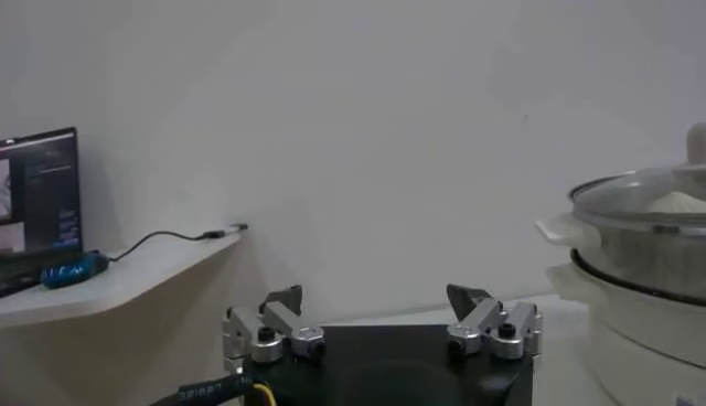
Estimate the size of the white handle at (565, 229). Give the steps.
True span ≈ 6.8 cm
Edge pixels: (535, 223), (599, 236)
Apparent span = sqrt((599 - 535)^2 + (236 - 223)^2) = 65 px
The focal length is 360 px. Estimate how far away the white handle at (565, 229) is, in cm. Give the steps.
Distance from the camera = focal length * true span / apparent span = 360 * 6.8 / 65 = 37.7 cm
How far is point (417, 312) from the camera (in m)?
0.69
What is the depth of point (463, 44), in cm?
62.5
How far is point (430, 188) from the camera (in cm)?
66.4
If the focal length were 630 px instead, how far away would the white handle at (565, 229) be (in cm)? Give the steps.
Distance from the camera = focal length * true span / apparent span = 630 * 6.8 / 65 = 65.9 cm
